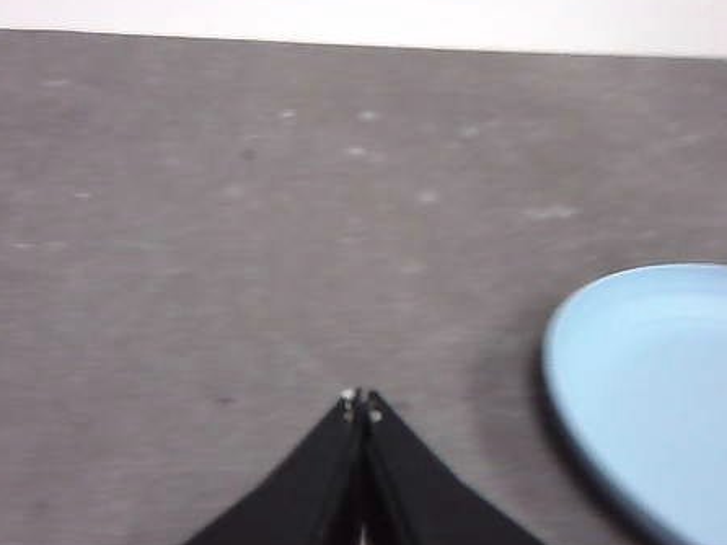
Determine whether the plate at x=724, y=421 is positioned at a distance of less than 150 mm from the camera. nope
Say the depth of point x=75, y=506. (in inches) The camera is 10.0 in from point x=75, y=506.
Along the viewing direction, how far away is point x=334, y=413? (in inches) Its depth is about 4.7 in.
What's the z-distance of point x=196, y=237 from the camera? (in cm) It's 41.1 cm away.
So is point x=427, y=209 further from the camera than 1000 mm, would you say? nope
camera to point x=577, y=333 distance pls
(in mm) It's 334 mm away.
